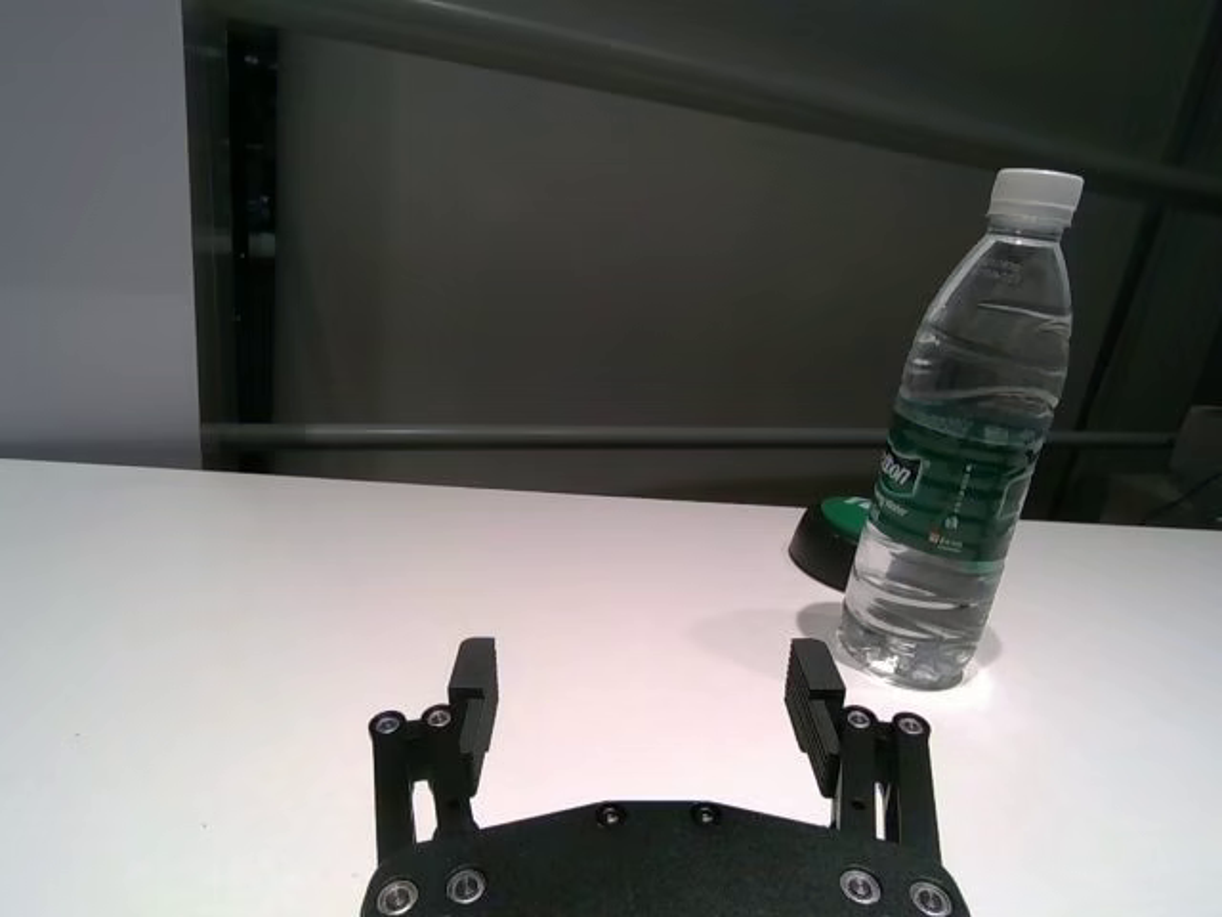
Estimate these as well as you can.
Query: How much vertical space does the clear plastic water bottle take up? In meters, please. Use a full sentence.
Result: The clear plastic water bottle rises 0.209 meters from the table.
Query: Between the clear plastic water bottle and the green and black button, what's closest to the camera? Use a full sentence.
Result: For the clear plastic water bottle versus the green and black button, closer to the camera is the clear plastic water bottle.
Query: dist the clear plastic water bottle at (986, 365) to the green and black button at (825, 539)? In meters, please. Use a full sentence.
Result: In the real scene, the clear plastic water bottle at (986, 365) and the green and black button at (825, 539) are separated by 0.158 meters, point to point.
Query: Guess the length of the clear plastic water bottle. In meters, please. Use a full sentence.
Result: End to end, the clear plastic water bottle spans about 0.211 meters.
